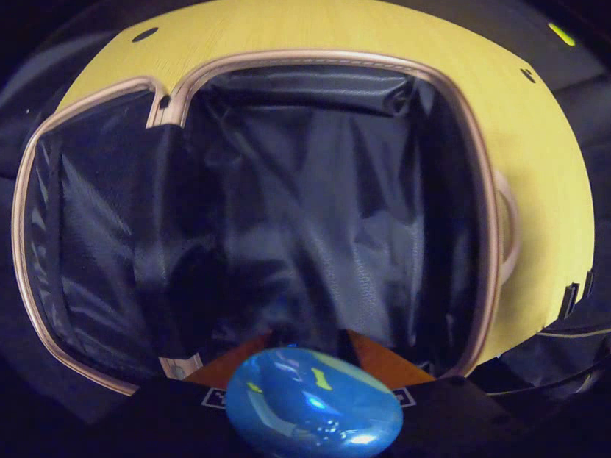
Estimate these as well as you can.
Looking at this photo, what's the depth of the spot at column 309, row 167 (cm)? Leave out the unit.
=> 21.0
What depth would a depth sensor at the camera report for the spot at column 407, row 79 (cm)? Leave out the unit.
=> 15.1
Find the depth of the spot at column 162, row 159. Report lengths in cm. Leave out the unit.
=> 13.4
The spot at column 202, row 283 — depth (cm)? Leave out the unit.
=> 17.2
